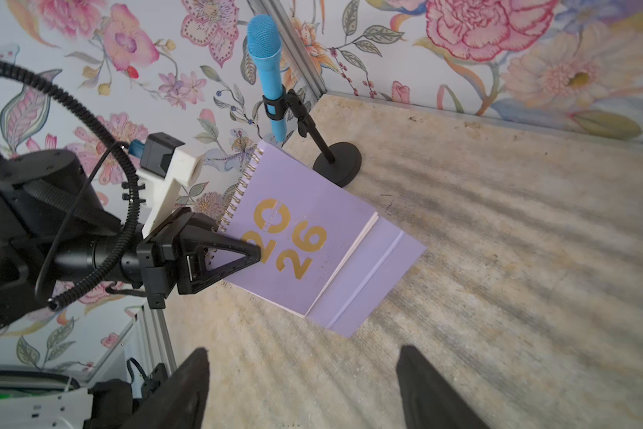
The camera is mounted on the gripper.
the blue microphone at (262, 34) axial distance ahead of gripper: 346 millimeters
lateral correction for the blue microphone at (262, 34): Left
